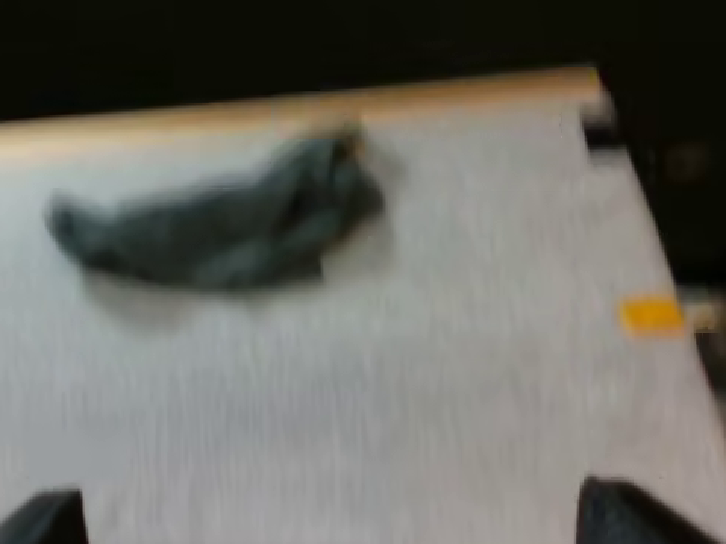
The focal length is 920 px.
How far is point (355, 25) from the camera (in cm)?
101.1
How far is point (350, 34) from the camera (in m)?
1.02
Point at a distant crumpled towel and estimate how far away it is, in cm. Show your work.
Pixel: (225, 228)
Endpoints: (78, 263), (377, 190)
Size in pixels = sqrt((377 - 78)^2 + (263 - 190)^2) = 308 px
Real size ≈ 22.5 cm
Depth = focal length * real size / size in pixels = 920 * 22.5 / 308 = 67.2 cm
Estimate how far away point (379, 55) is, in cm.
102.4
